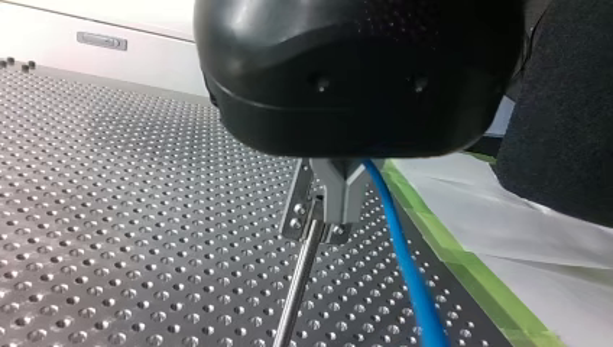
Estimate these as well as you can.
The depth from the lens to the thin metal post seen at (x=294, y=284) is twenty centimetres.
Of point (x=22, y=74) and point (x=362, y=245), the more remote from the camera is point (x=22, y=74).
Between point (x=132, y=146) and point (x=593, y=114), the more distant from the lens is point (x=593, y=114).
